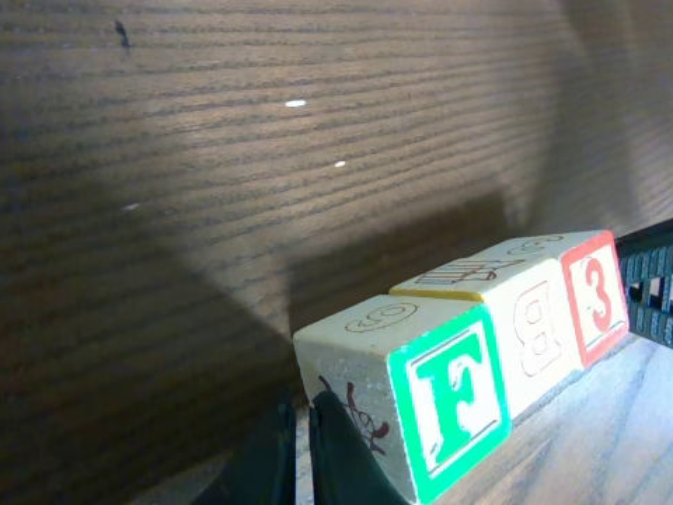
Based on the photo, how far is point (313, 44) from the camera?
10.9cm

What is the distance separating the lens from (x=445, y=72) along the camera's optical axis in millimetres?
139

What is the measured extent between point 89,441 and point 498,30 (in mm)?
167

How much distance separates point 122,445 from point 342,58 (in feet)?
0.324

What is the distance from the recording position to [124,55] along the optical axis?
0.081 m

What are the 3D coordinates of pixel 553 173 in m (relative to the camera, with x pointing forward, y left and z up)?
(0.176, -0.081, 0.030)

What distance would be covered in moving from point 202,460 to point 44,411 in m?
0.031

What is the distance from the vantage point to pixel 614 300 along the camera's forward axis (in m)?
0.129

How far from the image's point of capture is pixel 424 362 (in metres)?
0.084

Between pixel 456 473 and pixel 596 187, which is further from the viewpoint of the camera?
pixel 596 187

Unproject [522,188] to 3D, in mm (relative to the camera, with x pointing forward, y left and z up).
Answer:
(162, -64, 22)

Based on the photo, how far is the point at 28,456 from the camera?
7.0 cm

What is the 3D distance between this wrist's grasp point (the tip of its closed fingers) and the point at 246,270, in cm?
3.2

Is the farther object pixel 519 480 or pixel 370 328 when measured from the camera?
pixel 519 480

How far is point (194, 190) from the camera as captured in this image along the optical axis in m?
0.089

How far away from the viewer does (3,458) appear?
0.068 meters

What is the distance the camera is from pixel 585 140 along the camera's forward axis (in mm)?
193

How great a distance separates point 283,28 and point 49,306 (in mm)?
77

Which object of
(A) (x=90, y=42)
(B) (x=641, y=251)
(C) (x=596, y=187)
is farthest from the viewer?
(C) (x=596, y=187)

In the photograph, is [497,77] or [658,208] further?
[658,208]

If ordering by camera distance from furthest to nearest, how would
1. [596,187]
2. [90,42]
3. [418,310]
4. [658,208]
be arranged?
[658,208], [596,187], [418,310], [90,42]

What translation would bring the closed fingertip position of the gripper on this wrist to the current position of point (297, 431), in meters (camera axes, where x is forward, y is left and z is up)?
(0.007, 0.001, -0.007)

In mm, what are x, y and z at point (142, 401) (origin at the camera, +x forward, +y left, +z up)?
(81, 36, -28)

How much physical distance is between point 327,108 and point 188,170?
40mm

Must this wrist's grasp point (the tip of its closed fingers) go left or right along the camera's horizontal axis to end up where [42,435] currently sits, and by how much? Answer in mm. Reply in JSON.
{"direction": "left", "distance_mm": 41}

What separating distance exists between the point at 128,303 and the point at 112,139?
0.098 feet

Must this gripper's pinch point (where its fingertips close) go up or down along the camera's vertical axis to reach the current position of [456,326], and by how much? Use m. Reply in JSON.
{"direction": "up", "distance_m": 0.020}
